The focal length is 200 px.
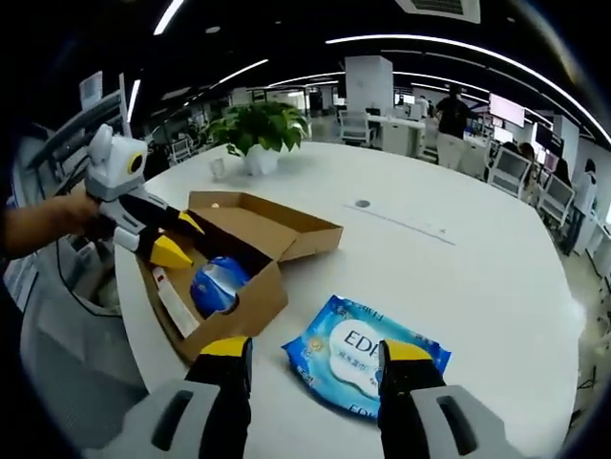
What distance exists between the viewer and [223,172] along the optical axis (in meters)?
0.77

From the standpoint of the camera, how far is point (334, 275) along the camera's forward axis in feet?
1.07

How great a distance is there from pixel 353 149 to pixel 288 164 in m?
0.39

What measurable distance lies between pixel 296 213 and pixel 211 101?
6.47 meters

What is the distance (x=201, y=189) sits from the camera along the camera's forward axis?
0.70m

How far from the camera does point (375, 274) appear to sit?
1.050ft

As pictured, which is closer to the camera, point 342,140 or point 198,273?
point 198,273

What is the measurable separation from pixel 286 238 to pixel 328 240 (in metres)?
0.07

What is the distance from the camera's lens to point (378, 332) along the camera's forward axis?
20.9 centimetres

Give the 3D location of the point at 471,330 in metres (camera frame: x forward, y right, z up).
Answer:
(0.214, 0.233, -0.125)

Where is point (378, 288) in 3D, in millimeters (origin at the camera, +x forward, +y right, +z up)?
(298, 100, -66)

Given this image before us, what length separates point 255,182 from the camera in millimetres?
675

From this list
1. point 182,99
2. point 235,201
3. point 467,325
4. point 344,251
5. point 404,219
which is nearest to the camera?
point 467,325

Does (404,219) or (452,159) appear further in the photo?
(452,159)

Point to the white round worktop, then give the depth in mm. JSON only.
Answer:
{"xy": [458, 277], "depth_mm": 292}

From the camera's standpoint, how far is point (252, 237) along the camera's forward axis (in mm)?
294

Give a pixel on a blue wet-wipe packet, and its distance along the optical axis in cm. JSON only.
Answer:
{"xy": [367, 354], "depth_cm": 19.0}

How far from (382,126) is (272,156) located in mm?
2690

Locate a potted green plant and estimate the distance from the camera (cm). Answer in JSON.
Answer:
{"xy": [260, 128], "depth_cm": 58.5}

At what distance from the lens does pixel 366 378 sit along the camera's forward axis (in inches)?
6.67
